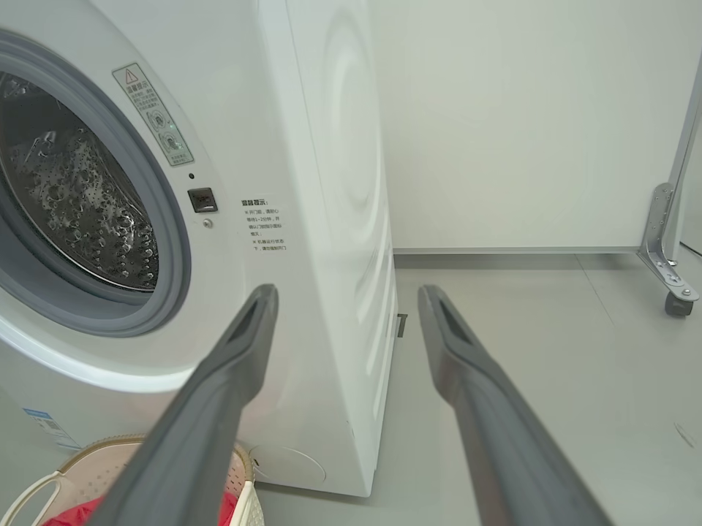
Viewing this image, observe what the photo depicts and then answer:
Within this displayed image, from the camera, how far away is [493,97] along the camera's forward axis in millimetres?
823

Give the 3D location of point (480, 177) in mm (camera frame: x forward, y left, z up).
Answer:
(906, -312, 209)

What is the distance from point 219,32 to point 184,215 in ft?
0.522

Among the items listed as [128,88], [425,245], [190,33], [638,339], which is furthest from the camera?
[425,245]

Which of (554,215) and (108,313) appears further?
(554,215)

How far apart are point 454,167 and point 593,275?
47.9cm

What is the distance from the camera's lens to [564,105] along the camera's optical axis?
31.71 inches

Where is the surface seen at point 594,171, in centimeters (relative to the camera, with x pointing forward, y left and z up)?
(85.3, -55.8, 21.1)

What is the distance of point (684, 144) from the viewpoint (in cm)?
80.1

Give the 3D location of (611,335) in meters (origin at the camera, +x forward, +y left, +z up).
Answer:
(0.776, -0.560, -0.156)

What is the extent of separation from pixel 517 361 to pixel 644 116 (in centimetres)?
58.8

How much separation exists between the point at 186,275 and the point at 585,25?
878mm

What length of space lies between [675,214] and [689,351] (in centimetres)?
35.2

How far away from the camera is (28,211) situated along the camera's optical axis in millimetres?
484

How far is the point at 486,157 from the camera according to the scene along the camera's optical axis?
0.881 metres

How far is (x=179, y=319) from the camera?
40.4cm

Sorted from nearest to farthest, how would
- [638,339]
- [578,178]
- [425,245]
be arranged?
[638,339]
[578,178]
[425,245]

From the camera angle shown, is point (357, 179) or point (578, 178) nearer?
point (357, 179)

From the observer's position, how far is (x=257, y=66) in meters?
0.243

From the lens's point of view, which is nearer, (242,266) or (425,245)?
(242,266)

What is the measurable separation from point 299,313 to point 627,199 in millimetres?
900

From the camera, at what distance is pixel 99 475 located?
48.8 centimetres

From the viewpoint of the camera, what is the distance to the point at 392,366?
0.777m
